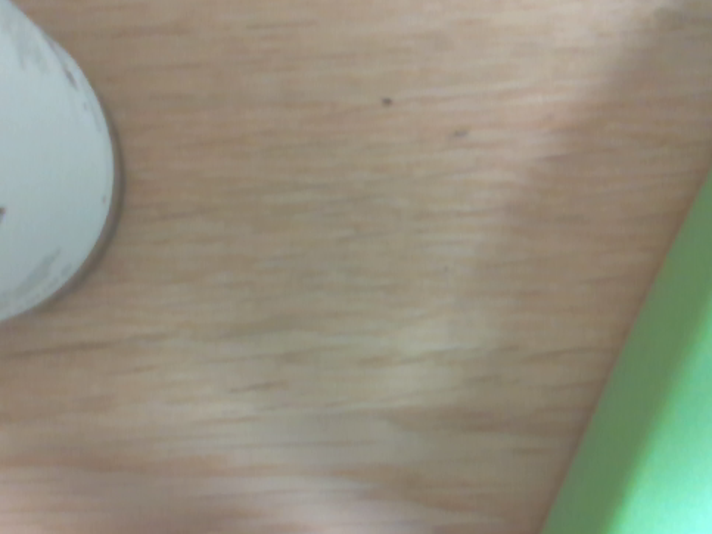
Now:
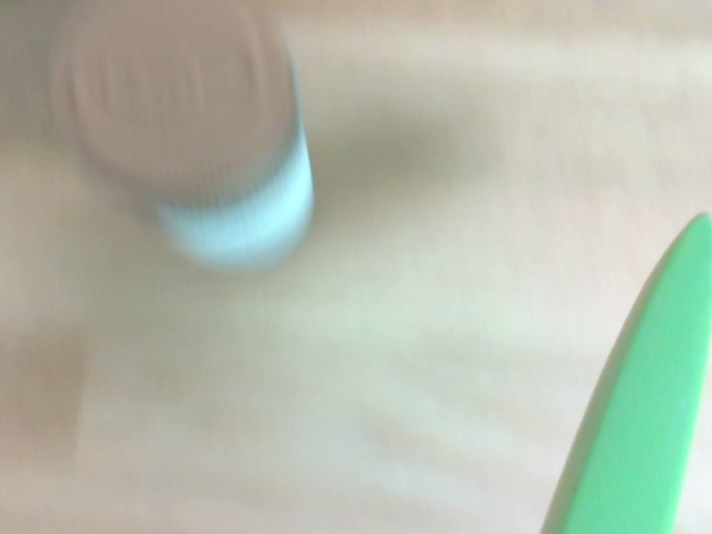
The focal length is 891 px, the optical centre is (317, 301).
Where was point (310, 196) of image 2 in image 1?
[133, 200]
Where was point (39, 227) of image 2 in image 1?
out of view
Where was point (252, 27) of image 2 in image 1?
out of view
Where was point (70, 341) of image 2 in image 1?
out of view
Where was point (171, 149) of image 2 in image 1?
out of view
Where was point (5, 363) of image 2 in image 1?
out of view
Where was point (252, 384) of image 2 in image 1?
out of view
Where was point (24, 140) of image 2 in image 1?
out of view
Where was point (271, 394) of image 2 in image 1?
out of view
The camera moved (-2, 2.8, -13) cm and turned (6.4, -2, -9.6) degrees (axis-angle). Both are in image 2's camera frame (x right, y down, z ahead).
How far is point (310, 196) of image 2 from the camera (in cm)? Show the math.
In image 1: (133, 200)
Lens distortion: small
With the camera's turn undone = (133, 200) rotated by (-6.4, 2, 9.6) degrees = (177, 274)
Parallax in x = 177 - 310 = -133 px
Pixels from centre = 177 - 317 = -140 px
Depth = (focal length * move right - pixels from centre * move ahead) / parallax = (891 * (-2) - (-140) * (-13)) / (-133) = (-1782 - 1820) / (-133) = -3602 / (-133) = 27.1 cm
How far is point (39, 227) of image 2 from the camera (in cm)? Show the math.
In image 1: out of view, so can't triangulate
Depth ~ 27.8 cm
